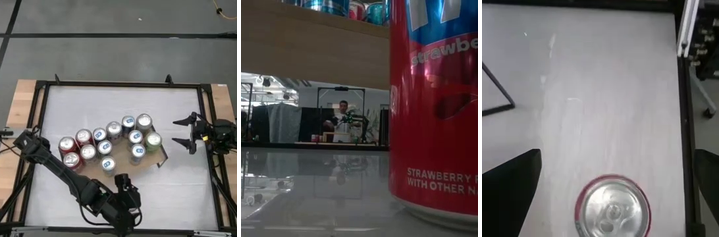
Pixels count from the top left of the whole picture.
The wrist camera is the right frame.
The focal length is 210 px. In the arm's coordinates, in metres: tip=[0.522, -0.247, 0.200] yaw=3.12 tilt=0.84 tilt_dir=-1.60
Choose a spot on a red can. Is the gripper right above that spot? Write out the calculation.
Red can: pixel (613, 211)
Spot straight below the gripper: (607, 187)
Gap right in the picture ≈ 0.003 m
Gap up in the picture ≈ -0.018 m
Picture right, in the arm's axes = (cos(yaw), sin(yaw)) = (cos(3.12), sin(3.12)) = (-1.000, 0.022)
Picture up, in the arm's axes = (-sin(yaw), cos(yaw)) = (-0.022, -1.000)
Move = gap right × picture right + gap up × picture up = 0.003 × (-1.000, 0.022) + (-0.018) × (-0.022, -1.000) = (-0.003, 0.018) m
New position = tip + move = (0.522, -0.247) + (-0.003, 0.018) = (0.519, -0.229) m
Distance to move = √((-0.003)² + 0.018²) = 0.018 m
Lined up (within 0.02 m)? 0.018 < 0.02, so yes
